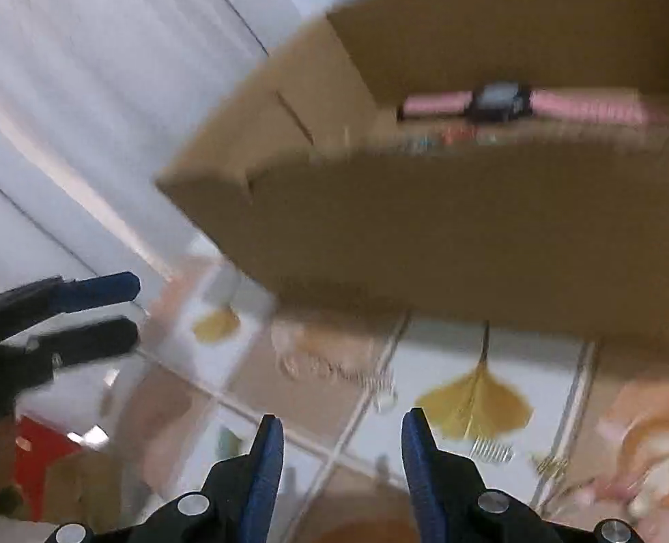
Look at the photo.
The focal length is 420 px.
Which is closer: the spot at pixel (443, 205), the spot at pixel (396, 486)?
The spot at pixel (443, 205).
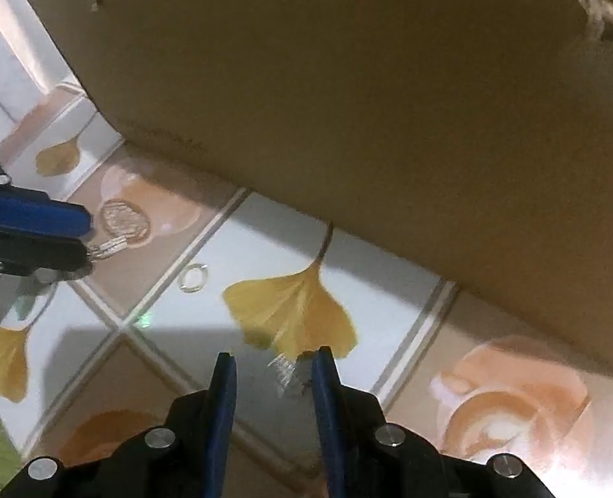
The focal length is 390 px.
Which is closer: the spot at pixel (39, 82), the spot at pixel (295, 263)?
The spot at pixel (295, 263).
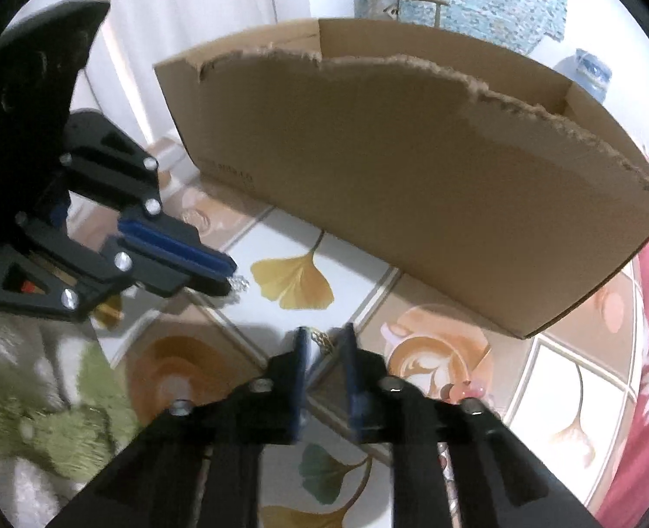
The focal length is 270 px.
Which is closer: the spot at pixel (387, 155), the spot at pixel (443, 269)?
The spot at pixel (387, 155).
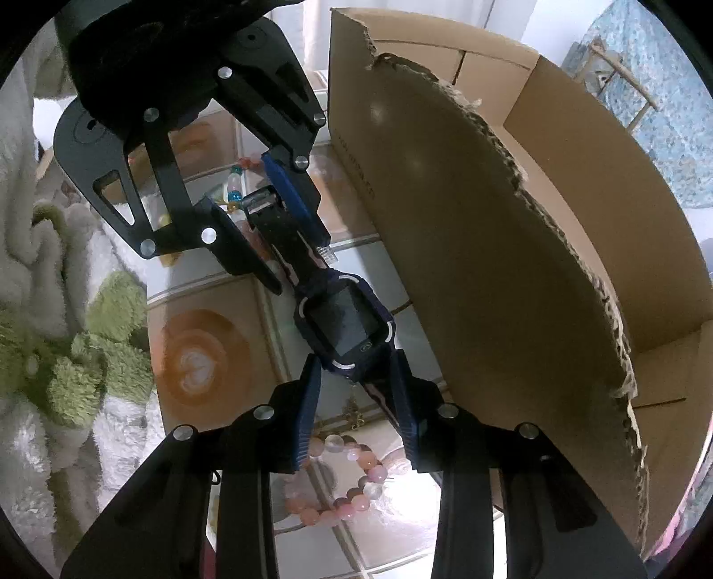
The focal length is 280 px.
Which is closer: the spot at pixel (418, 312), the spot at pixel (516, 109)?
The spot at pixel (418, 312).
